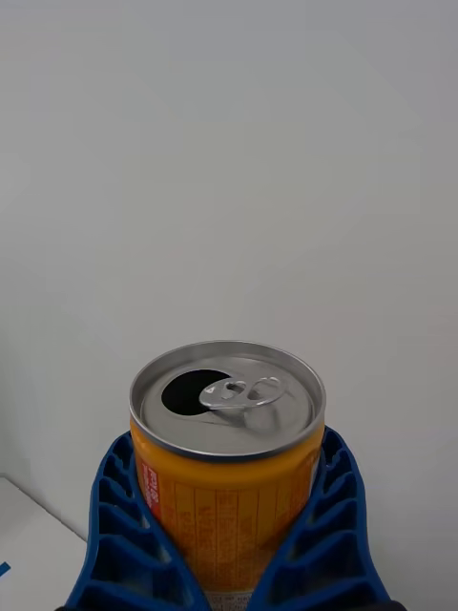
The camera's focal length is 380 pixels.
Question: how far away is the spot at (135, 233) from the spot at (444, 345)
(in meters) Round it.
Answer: 0.22m

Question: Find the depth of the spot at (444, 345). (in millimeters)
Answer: 210mm

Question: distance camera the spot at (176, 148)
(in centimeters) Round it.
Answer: 26cm

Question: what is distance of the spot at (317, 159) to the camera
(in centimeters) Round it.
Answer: 22cm

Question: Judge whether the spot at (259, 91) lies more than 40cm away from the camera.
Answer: no

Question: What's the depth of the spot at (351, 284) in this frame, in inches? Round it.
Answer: 9in

